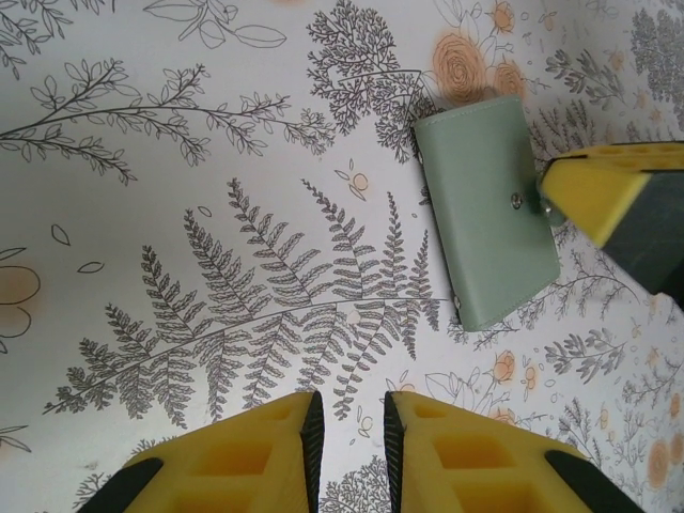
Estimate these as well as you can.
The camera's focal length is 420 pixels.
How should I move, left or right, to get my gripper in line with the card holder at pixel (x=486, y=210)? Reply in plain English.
The side of the gripper that the card holder at pixel (x=486, y=210) is on is the right.
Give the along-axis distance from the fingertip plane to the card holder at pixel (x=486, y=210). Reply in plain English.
Looking down the gripper's axis, the fingertips are behind the card holder at pixel (x=486, y=210) by 12.2 cm.
